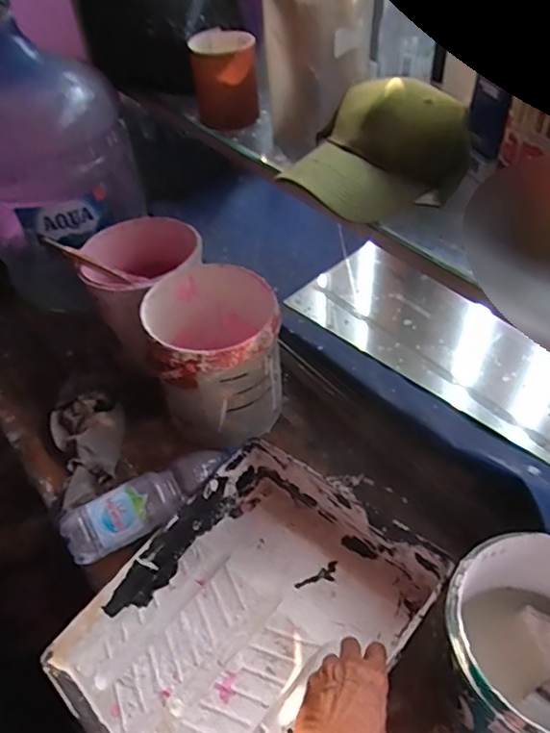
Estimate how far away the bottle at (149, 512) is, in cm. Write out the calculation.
Endpoints: (64, 540), (227, 457)
True size ≈ 23.1 cm
Size in pixels = √((227 − 64)² + (540 − 457)²) = 183 px
Focal length ≈ 550 px
Distance from the camera = focal length × true size / size in pixels = 550 × 23.1 / 183 = 69.4 cm
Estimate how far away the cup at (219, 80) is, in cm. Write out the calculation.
Endpoints: (219, 29), (224, 131)
True size ≈ 14.4 cm
Size in pixels = √((224 − 219)² + (131 − 29)²) = 102 px
Distance from the camera = focal length × true size / size in pixels = 550 × 14.4 / 102 = 77.6 cm
